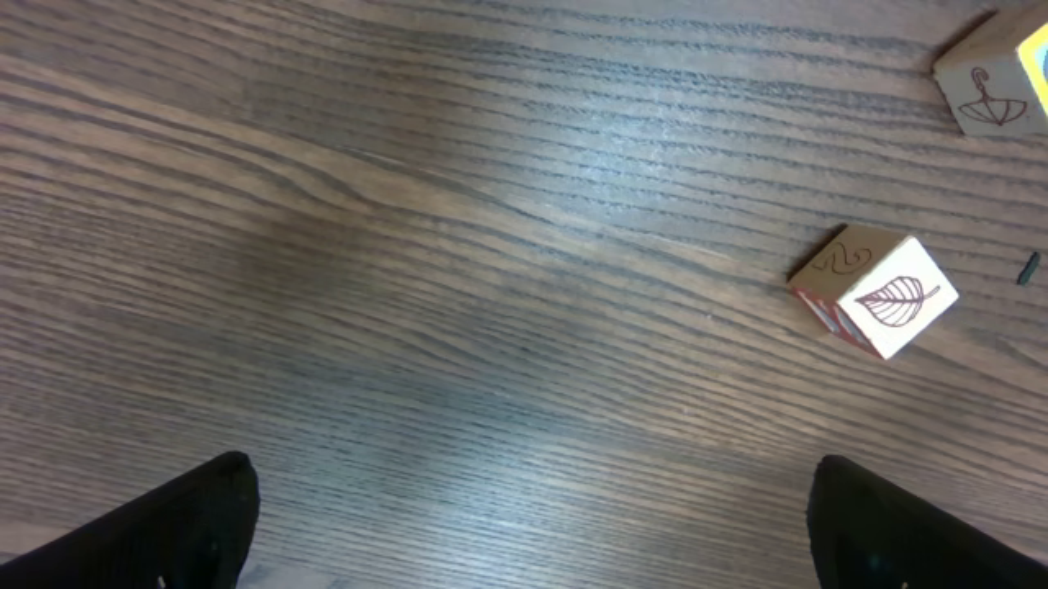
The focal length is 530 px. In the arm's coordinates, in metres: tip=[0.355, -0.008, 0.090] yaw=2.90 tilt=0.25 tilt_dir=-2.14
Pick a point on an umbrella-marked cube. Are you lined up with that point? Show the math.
Umbrella-marked cube: pixel (991, 74)
Going straight down, the gripper lands at: (501, 330)
Gap right in the image ~ 0.149 m
Gap up in the image ~ 0.086 m
Image right, in the arm's axes = (cos(yaw), sin(yaw)) = (cos(2.90), sin(2.90)) = (-0.971, 0.239)
Image up, in the arm's axes = (-sin(yaw), cos(yaw)) = (-0.239, -0.971)
Move = gap right * image right + gap up * image up = 0.149 * (-0.971, 0.239) + 0.086 * (-0.239, -0.971) = (-0.165, -0.048) m
Target = tip + move = (0.355, -0.008) + (-0.165, -0.048) = (0.190, -0.056) m
Distance to move = sqrt((-0.165)**2 + (-0.048)**2) = 0.172 m
Lined up (within 0.02 m)? 0.172 >= 0.02, so no
